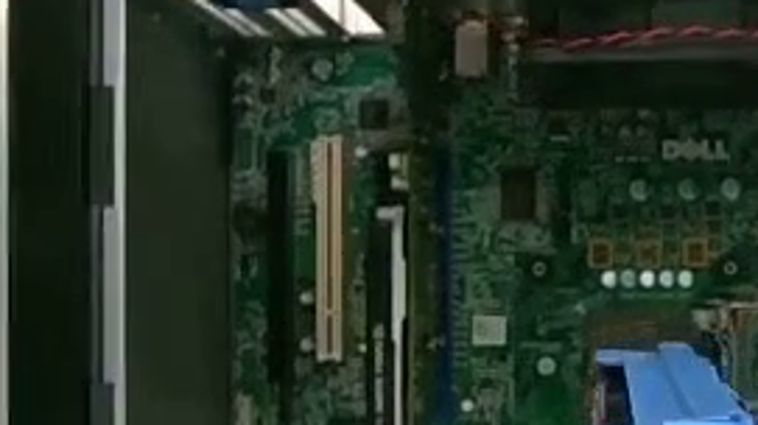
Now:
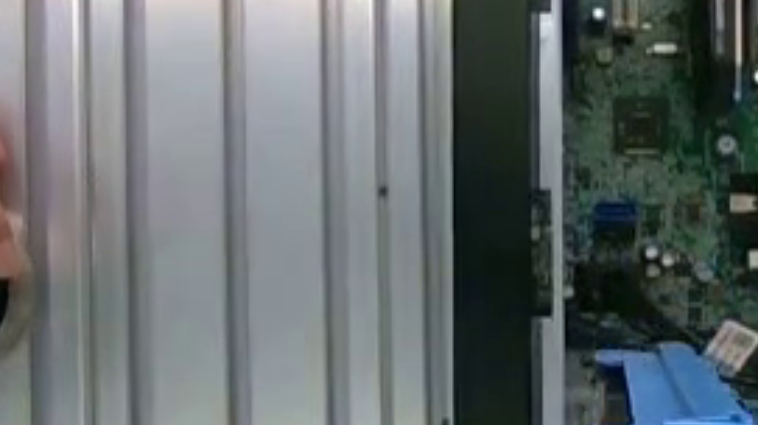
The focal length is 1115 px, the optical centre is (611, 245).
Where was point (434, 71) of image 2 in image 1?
hidden
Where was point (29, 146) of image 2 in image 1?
out of view
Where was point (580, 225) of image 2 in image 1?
out of view
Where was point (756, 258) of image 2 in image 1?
out of view
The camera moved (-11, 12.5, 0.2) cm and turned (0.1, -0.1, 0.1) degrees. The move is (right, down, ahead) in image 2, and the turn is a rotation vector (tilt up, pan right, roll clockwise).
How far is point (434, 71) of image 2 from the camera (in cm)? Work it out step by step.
Same point in image 1: hidden, so can't triangulate
Depth ≈ 45.0 cm
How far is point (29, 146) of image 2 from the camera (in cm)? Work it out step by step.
Same point in image 1: out of view, so can't triangulate
Depth ≈ 44.5 cm
